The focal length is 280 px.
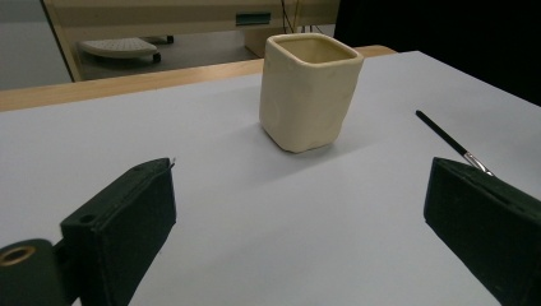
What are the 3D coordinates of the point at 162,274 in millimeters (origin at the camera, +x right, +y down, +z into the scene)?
(-76, 87, 195)

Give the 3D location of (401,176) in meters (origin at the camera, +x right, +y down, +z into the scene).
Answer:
(0.145, 0.027, 0.304)

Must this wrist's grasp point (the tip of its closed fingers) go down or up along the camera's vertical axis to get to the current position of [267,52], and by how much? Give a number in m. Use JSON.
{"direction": "up", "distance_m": 0.108}

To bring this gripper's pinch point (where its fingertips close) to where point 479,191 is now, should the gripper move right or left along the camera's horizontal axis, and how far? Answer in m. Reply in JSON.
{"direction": "right", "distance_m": 0.044}

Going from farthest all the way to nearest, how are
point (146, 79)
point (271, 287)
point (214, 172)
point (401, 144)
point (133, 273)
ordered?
point (146, 79), point (401, 144), point (214, 172), point (271, 287), point (133, 273)

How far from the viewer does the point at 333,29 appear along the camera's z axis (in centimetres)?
192.6

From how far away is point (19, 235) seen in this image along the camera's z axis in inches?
8.11

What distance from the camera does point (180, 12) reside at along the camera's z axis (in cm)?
129.0

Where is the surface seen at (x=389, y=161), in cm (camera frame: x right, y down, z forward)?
(14.1, 1.0, 32.3)

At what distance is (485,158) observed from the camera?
1.148 ft

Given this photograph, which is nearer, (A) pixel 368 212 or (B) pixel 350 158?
(A) pixel 368 212

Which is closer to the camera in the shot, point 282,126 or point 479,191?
point 479,191

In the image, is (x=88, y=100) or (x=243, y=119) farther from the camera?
(x=88, y=100)

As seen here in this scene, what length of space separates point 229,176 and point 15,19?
124.8cm

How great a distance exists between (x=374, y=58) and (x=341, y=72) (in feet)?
1.267

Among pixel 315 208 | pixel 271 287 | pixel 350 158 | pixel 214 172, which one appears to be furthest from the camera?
pixel 350 158

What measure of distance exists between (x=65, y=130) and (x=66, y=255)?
1.009ft

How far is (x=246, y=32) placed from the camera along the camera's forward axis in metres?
2.096

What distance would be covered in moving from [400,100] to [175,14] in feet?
3.933

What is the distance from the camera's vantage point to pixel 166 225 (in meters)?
0.084

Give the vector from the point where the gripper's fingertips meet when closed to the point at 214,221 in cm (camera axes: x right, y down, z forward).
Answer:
(-5.7, 5.2, 12.2)

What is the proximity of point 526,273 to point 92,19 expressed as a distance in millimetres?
1466

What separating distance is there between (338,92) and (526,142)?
32.5cm

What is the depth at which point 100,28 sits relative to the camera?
117.7 cm

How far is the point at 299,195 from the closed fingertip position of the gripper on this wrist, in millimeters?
159

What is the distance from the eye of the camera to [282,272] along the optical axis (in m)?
0.207

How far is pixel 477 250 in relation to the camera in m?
0.073
